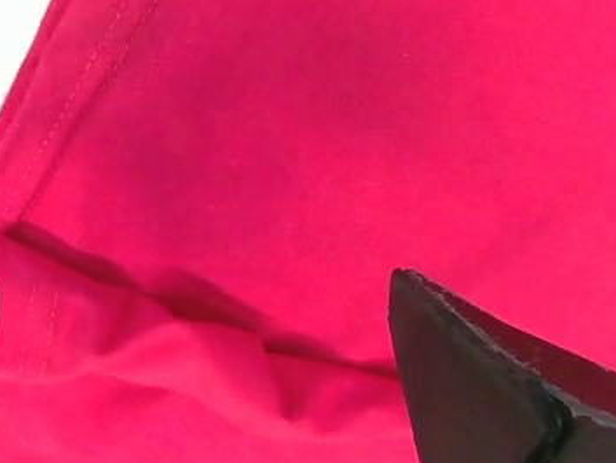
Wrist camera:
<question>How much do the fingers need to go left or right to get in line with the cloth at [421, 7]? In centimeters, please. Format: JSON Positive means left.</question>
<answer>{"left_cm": -6.0}</answer>
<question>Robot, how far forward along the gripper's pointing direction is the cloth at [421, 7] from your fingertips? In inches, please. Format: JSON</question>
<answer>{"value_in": 2.7}</answer>
